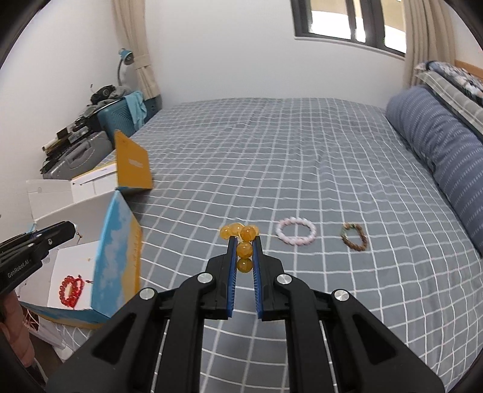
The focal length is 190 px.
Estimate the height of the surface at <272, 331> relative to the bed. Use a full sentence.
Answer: The surface at <272, 331> is 0.0 inches above the bed.
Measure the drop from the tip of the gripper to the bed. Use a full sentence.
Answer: To bring its tips level with the bed, the hand must descend 6.5 inches.
